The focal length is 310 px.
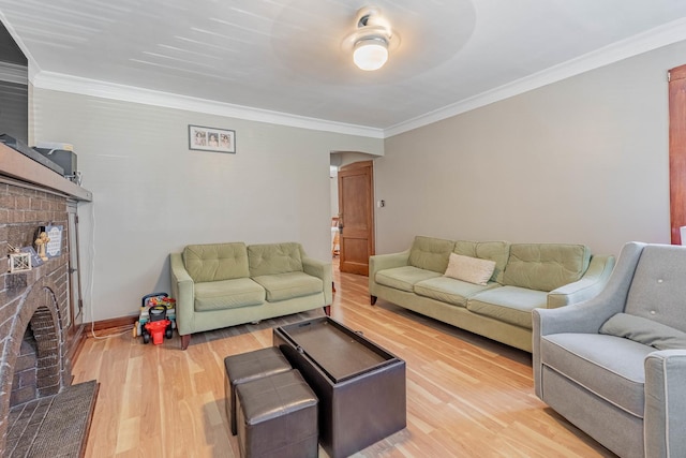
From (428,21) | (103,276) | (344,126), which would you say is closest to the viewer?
(428,21)

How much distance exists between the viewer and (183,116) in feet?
11.6

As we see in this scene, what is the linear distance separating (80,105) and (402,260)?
3906mm

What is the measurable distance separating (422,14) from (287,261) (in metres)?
2.86

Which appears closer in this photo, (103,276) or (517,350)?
(517,350)

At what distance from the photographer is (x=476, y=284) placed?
121 inches

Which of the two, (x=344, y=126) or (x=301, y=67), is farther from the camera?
(x=344, y=126)

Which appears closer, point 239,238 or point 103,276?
point 103,276

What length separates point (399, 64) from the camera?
2.77m

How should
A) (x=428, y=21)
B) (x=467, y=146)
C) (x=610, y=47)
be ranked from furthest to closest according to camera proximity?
(x=467, y=146) > (x=610, y=47) > (x=428, y=21)

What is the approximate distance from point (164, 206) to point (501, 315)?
3.55m

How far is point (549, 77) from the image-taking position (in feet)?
9.96

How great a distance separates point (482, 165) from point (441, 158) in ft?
2.06

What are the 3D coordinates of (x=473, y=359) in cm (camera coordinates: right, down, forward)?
(105, 105, 246)

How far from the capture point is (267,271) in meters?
3.74

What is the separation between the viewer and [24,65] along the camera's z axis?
1.98 m

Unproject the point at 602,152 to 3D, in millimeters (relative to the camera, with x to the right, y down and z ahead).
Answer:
(2325, -681, 2744)

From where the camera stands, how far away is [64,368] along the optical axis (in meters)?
2.08

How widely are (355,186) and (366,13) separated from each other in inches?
153

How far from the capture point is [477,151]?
12.2 ft

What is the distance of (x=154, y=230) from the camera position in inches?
134

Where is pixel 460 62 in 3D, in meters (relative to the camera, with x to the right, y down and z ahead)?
(1.06, -1.50, 2.77)

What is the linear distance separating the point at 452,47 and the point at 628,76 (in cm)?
152
